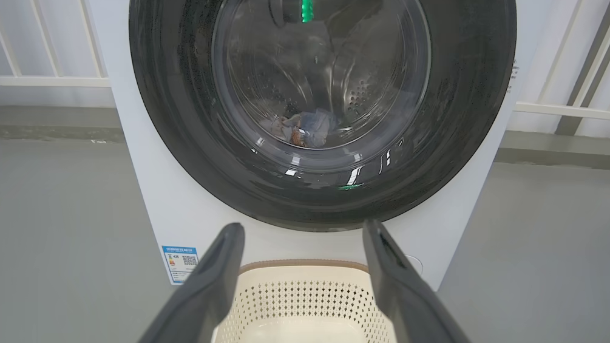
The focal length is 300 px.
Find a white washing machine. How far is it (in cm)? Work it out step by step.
Pixel: (317, 81)
Endpoints: (122, 127), (505, 127)
Size in the image = 505 − 122 = 383 px
Physical size ≈ 57.7 cm
Distance from the camera = focal length × physical size ÷ size in the image = 300 × 57.7 ÷ 383 = 45.2 cm
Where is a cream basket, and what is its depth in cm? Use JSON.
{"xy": [303, 303], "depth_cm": 58.6}
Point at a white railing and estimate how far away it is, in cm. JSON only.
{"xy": [20, 79], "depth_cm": 111.2}
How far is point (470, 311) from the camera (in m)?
0.620
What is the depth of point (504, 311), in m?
0.626
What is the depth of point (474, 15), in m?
0.331
